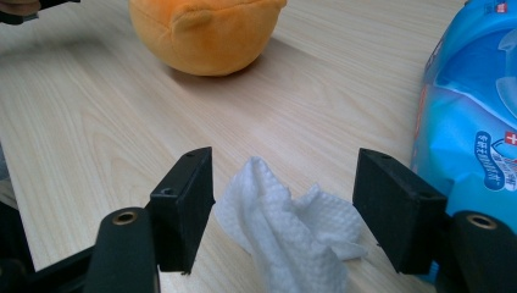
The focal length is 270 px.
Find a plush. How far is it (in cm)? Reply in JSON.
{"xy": [207, 36], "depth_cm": 20.9}
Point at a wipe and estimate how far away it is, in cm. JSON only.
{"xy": [296, 235], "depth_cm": 10.9}
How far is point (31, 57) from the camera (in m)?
0.35
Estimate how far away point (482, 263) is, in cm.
5.1
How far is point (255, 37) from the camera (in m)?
0.23
